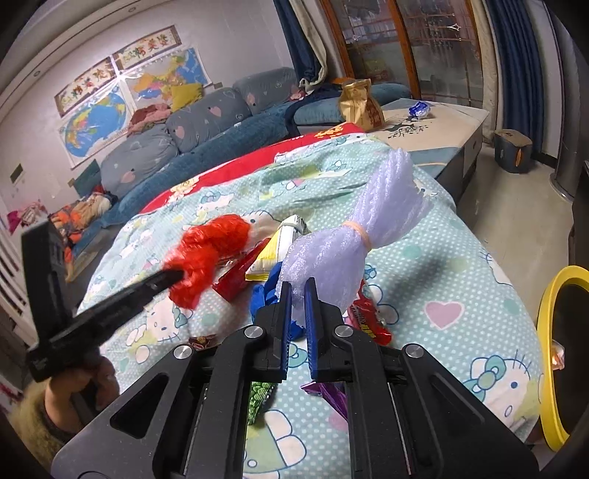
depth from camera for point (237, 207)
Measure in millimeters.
Its depth is about 402 mm.
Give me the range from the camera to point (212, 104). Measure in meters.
Close to 2.19 m.
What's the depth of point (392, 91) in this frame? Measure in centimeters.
Somewhere near 154 cm.
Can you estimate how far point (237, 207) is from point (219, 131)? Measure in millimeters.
Estimated: 2306 mm.
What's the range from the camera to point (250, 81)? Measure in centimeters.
About 235 cm from the camera.
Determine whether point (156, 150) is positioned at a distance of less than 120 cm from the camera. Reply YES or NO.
NO
